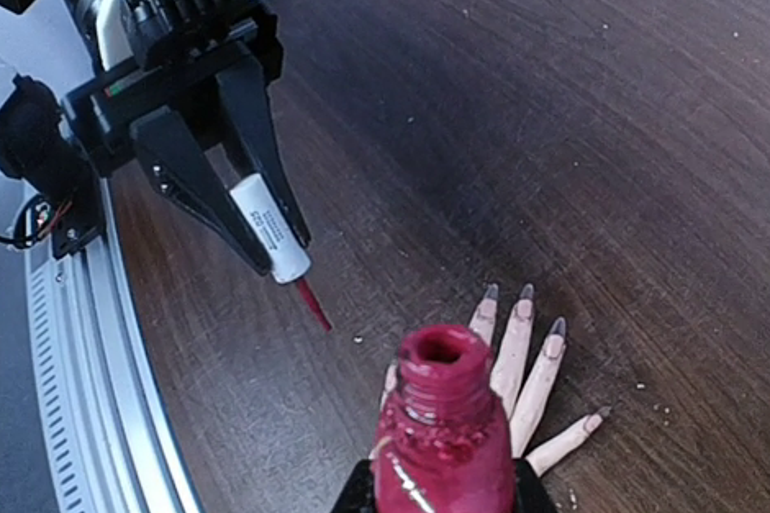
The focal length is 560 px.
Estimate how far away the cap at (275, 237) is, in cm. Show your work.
True span ≈ 4.5 cm
Endpoints: (245, 179), (297, 278)
Apparent span = sqrt((297 - 245)^2 + (278 - 179)^2) = 112 px
Depth = focal length * true span / apparent span = 560 * 4.5 / 112 = 22.5 cm
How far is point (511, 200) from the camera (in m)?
0.394
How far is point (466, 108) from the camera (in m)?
0.460
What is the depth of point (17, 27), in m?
0.567
